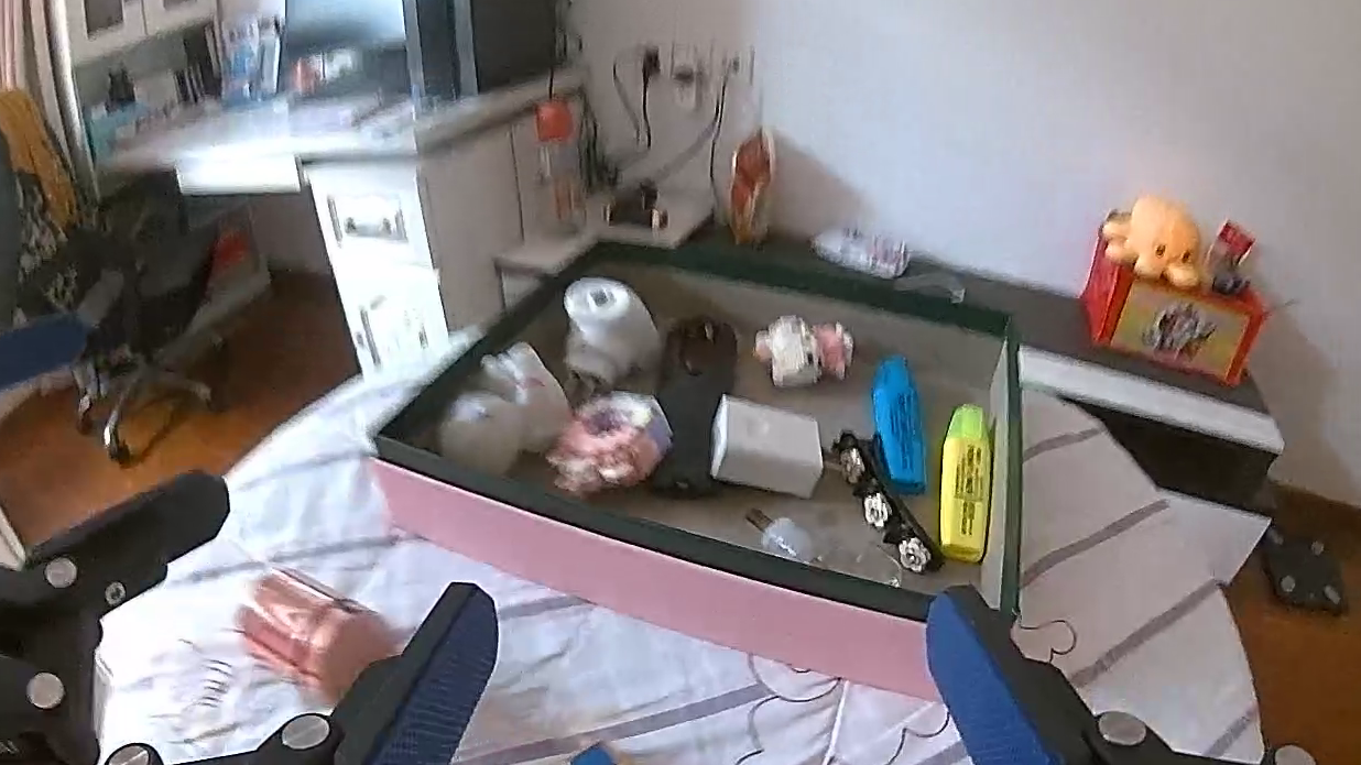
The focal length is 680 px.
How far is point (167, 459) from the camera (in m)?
1.32
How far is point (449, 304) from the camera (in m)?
1.09
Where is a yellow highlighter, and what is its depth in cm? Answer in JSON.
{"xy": [969, 432], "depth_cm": 33.4}
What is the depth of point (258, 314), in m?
1.88
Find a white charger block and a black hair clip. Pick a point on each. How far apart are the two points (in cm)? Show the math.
White charger block: at (766, 446), depth ≈ 30.6 cm
Black hair clip: at (859, 456), depth ≈ 32.2 cm
Gap across the image ≈ 4.7 cm
Depth gap = 32.2 - 30.6 = 1.6 cm
Straight-line distance = √(gap across the image² + depth gap²) = √(4.7² + 1.6²) = 5.0 cm
